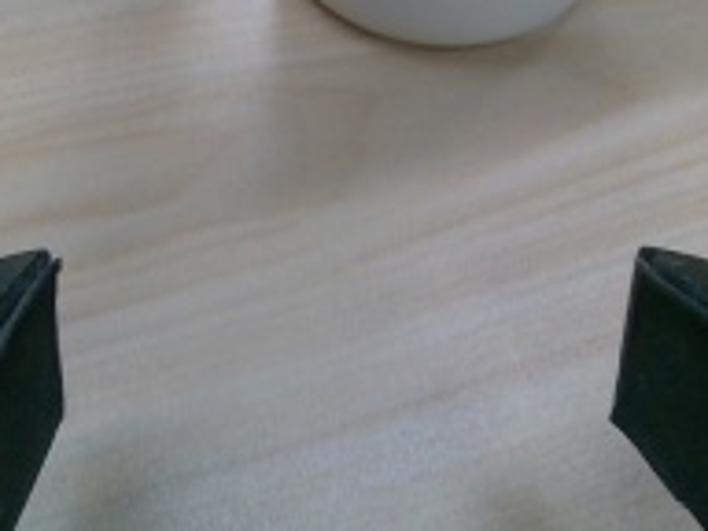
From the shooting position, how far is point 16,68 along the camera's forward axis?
0.155 metres

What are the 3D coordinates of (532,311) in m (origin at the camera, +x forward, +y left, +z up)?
(0.141, -0.030, -0.008)

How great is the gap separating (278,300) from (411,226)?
2.9 cm

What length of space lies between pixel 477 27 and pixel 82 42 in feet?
0.266

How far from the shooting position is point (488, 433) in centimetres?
12.9

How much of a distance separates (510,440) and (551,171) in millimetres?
55

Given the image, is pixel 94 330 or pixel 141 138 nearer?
pixel 94 330

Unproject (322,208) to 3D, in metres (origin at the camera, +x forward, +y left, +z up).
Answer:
(0.147, 0.006, 0.011)

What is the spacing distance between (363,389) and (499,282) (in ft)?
0.105

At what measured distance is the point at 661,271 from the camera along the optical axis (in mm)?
92

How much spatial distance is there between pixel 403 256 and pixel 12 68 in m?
0.088

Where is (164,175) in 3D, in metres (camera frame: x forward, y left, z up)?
(0.146, 0.036, 0.017)

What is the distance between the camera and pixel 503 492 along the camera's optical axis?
4.90 inches

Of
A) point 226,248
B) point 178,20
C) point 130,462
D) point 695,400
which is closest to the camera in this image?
point 695,400

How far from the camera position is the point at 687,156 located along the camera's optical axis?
0.163 metres

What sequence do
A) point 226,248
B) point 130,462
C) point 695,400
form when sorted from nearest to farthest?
point 695,400, point 130,462, point 226,248

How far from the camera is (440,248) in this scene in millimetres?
145

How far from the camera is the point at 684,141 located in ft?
0.539

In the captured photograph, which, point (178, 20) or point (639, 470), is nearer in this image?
point (639, 470)

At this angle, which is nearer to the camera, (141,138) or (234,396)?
(234,396)

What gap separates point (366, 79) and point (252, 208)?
4.0 centimetres

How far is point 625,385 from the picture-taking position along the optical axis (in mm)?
98

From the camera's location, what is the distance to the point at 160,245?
0.455 feet
